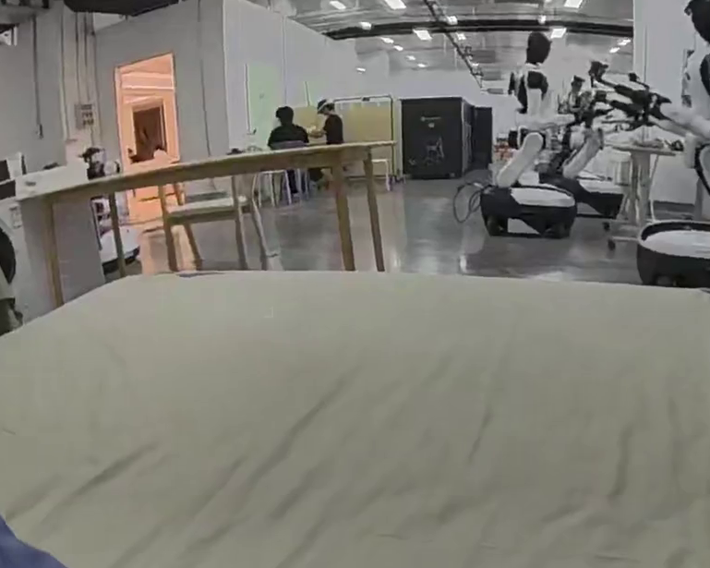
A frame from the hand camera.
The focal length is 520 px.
viewer distance to the spot at column 533, row 56 ... 11.6 ft
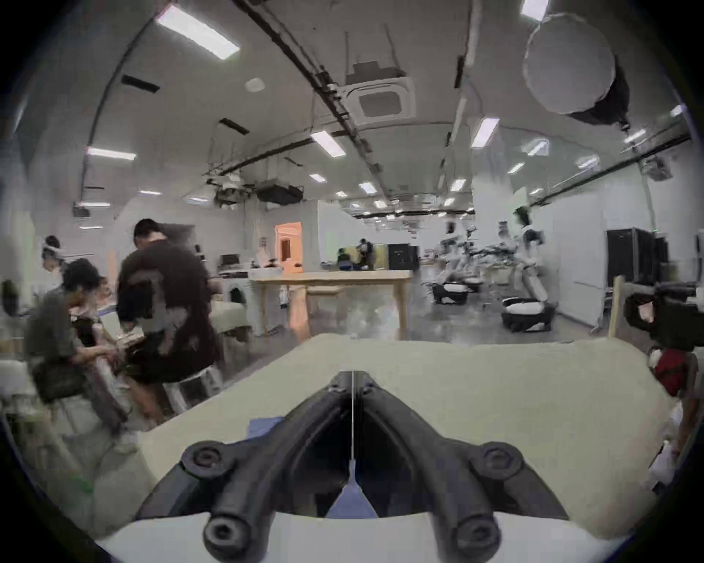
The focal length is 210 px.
viewer distance to the spot at column 250, row 331 ... 5.8 ft
